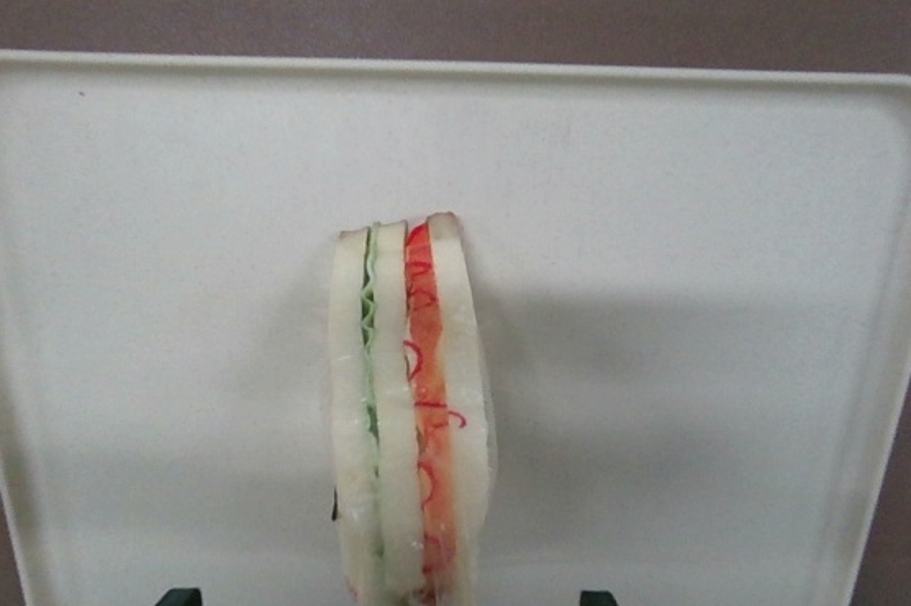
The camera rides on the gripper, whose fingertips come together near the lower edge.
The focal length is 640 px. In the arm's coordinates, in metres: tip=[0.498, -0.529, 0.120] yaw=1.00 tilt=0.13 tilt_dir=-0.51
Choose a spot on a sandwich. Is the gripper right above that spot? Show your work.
Sandwich: pixel (407, 483)
Spot straight below the gripper: (401, 547)
Error right in the picture ~ 0.002 m
Error up in the picture ~ 0.018 m
Picture right, in the arm's axes = (cos(yaw), sin(yaw)) = (cos(1.00), sin(1.00)) = (0.540, 0.841)
Picture up, in the arm's axes = (-sin(yaw), cos(yaw)) = (-0.841, 0.540)
Move = error right * picture right + error up * picture up = 0.002 * (0.540, 0.841) + 0.018 * (-0.841, 0.540) = (-0.014, 0.011) m
Goal = tip + move = (0.498, -0.529) + (-0.014, 0.011) = (0.484, -0.518) m
Length of the move = sqrt((-0.014)**2 + 0.011**2) = 0.018 m
Lined up (within 0.02 m)? 0.018 < 0.02, so yes
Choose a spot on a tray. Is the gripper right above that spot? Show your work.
Tray: pixel (702, 321)
Spot straight below the gripper: (401, 547)
Error right in the picture ~ 0.120 m
Error up in the picture ~ 0.050 m
Picture right, in the arm's axes = (cos(yaw), sin(yaw)) = (cos(1.00), sin(1.00)) = (0.540, 0.841)
Picture up, in the arm's axes = (-sin(yaw), cos(yaw)) = (-0.841, 0.540)
Move = error right * picture right + error up * picture up = 0.120 * (0.540, 0.841) + 0.050 * (-0.841, 0.540) = (0.023, 0.128) m
Goal = tip + move = (0.498, -0.529) + (0.023, 0.128) = (0.521, -0.401) m
Length of the move = sqrt(0.023**2 + 0.128**2) = 0.130 m
Lined up (within 0.02 m)? 0.130 >= 0.02, so no
